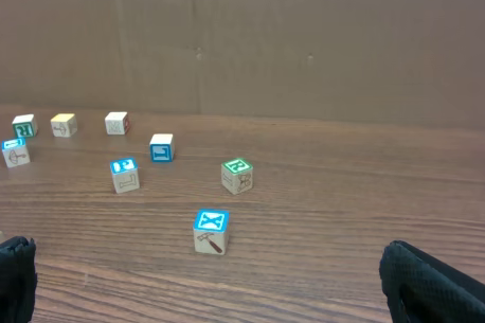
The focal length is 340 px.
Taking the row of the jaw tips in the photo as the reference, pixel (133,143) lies above it.
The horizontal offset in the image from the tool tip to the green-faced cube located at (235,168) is 2 cm right.
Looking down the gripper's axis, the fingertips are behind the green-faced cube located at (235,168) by 29 cm.
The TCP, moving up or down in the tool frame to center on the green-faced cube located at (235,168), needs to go 14 cm down.
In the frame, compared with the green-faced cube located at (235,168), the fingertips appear lower.
